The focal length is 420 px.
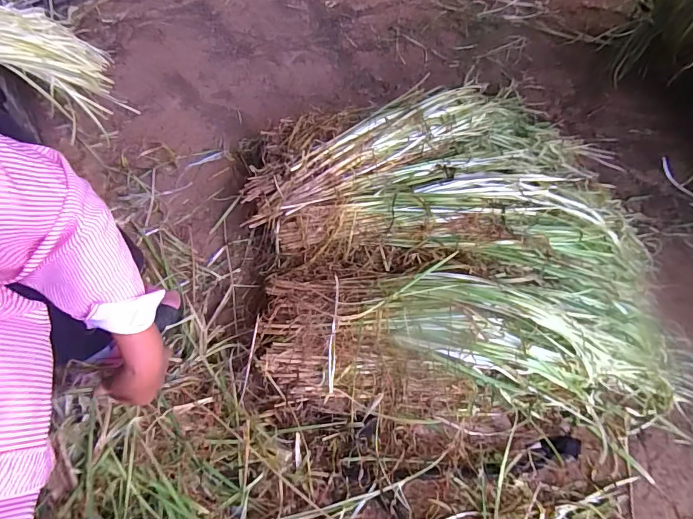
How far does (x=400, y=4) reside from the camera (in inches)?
53.82

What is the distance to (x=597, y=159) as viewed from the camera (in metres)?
0.951

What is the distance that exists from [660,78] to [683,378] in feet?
2.472

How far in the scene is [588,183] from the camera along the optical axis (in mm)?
837

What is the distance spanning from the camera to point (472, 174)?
0.781 meters

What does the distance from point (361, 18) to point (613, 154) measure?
2.769 feet

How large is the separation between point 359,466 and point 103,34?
1.398 metres

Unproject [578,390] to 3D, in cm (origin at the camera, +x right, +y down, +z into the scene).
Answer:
(35.6, 20.1, 65.6)

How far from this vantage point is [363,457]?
2.020 feet

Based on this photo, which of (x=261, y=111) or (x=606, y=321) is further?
(x=261, y=111)

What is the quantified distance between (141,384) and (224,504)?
0.712 feet

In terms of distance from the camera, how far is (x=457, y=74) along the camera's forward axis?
46.01 inches

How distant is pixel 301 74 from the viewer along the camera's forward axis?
1165 mm

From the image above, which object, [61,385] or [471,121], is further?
[471,121]

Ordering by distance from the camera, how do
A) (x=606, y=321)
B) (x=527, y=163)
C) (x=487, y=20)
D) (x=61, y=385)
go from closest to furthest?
(x=61, y=385) < (x=606, y=321) < (x=527, y=163) < (x=487, y=20)

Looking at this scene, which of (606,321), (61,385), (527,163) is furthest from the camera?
(527,163)

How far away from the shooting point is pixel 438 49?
1234 millimetres

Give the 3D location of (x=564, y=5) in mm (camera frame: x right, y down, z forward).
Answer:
(677, -790, 1328)

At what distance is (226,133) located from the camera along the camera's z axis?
1.029 m

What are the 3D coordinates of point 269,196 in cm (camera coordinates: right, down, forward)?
(-14.6, -11.9, 79.1)

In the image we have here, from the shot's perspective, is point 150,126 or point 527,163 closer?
point 527,163

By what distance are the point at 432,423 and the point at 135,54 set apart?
1.255 m

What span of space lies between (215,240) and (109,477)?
0.443 meters
